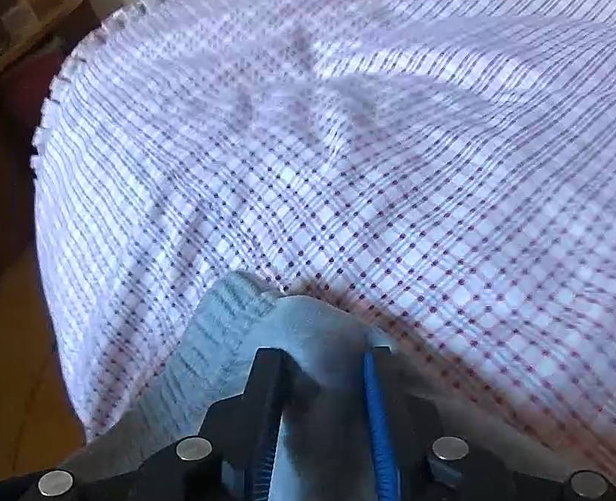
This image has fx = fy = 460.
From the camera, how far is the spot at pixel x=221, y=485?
Approx. 74 millimeters

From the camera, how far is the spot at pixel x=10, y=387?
Approx. 824 millimeters

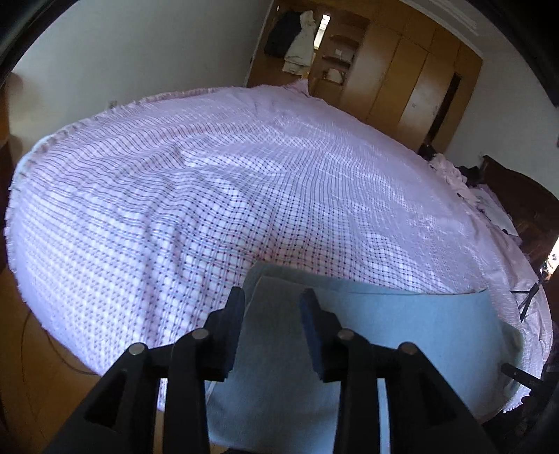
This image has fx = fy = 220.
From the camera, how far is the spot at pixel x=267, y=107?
Approx. 555 millimeters

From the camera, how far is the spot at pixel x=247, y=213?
Approx. 198 millimeters

